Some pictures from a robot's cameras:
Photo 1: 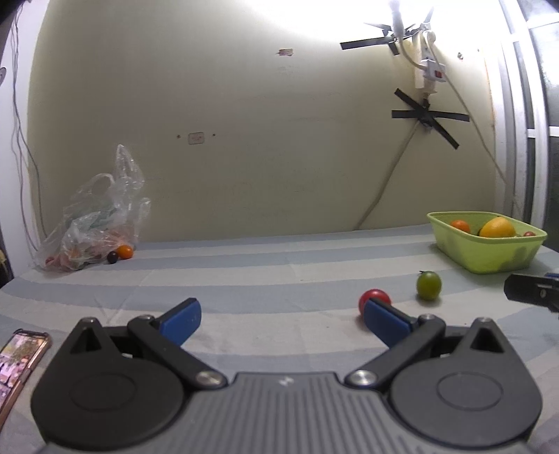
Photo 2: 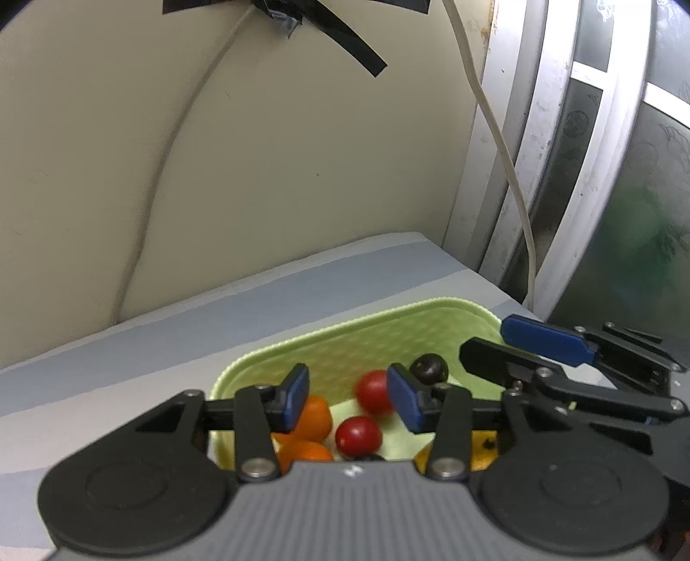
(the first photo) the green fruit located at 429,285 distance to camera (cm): 23.4
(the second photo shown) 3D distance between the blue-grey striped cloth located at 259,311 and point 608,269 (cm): 35.9
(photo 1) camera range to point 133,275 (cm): 35.1
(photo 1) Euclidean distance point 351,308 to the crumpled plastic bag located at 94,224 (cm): 48.0
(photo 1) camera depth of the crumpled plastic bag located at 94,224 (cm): 40.9
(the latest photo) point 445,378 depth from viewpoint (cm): 19.2
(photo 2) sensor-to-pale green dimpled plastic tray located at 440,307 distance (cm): 20.0
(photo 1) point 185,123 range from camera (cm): 47.3
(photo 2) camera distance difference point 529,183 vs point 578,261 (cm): 5.4
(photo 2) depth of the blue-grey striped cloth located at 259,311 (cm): 26.4
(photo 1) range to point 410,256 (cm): 35.8
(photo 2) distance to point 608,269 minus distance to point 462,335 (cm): 6.3
